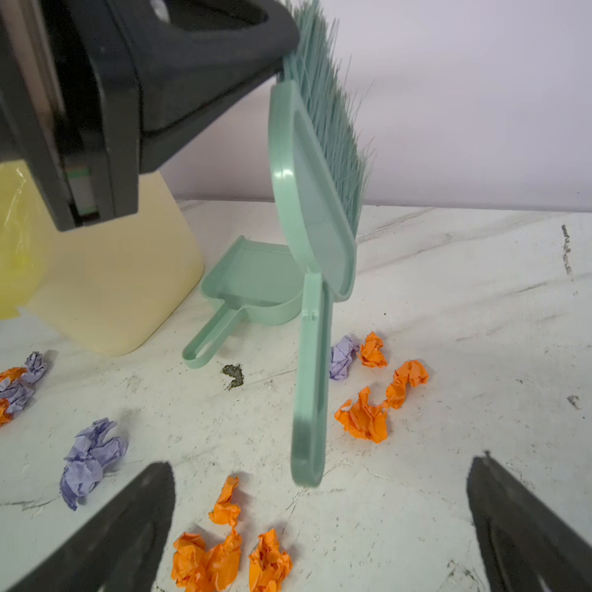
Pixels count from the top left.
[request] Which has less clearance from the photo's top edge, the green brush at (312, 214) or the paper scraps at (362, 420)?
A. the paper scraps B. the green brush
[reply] B
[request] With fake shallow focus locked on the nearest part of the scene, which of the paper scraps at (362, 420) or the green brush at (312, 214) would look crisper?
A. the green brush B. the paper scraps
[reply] A
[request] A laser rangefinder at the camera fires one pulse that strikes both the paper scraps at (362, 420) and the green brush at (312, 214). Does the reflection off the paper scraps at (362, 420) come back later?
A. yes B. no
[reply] A
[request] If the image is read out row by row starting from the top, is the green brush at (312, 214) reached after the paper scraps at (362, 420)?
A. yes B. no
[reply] B
